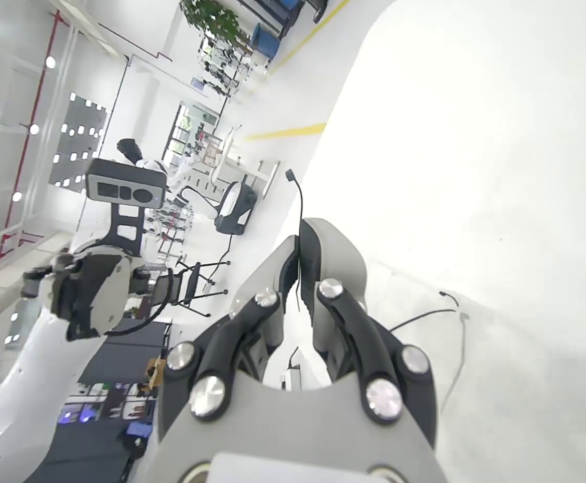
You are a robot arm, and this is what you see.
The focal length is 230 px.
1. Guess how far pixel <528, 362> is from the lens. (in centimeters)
About 14.6cm from the camera.
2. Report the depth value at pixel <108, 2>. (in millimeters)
I'd say 4771mm.
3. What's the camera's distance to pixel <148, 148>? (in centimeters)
Estimated at 556.7cm.
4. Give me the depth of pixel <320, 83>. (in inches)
Maybe 92.6in.
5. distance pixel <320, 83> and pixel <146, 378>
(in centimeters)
Straight line: 491.5cm.
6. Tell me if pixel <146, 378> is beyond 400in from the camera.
No.
